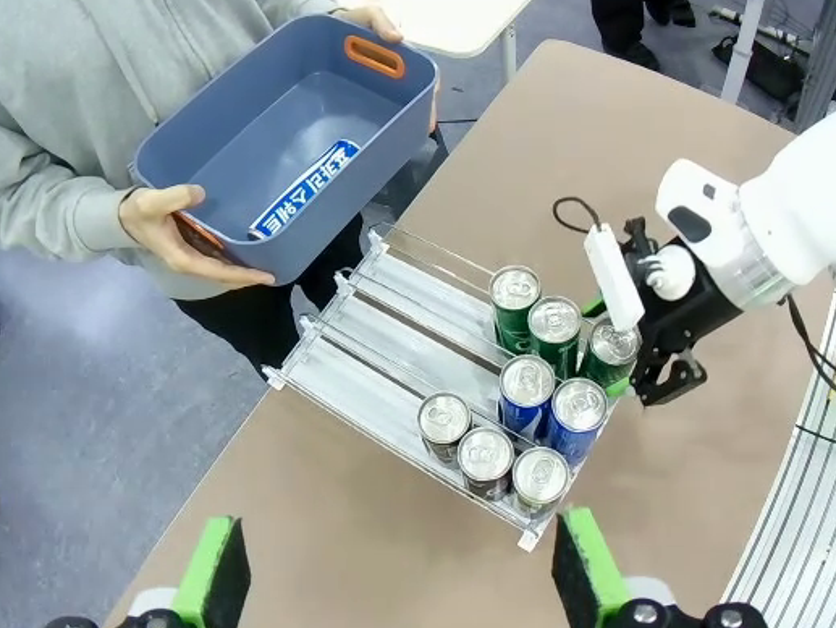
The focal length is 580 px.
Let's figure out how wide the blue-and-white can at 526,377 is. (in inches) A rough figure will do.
around 2 inches

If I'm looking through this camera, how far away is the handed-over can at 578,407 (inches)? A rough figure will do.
around 20 inches

